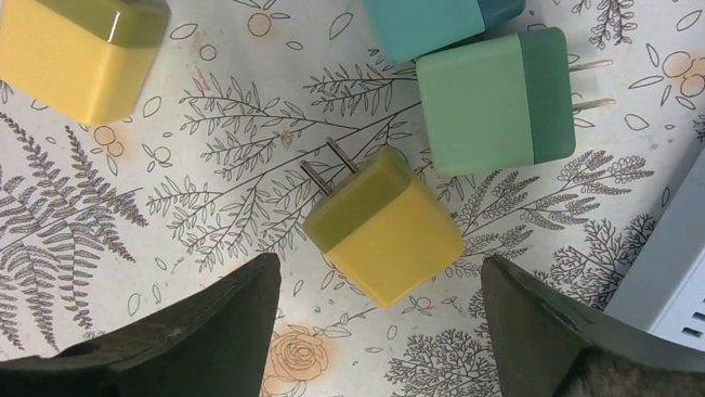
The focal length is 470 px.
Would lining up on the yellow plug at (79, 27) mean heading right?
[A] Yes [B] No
B
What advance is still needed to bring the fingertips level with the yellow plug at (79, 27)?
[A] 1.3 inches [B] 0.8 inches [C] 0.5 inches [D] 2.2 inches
D
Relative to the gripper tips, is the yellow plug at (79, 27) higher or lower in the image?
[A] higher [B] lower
A
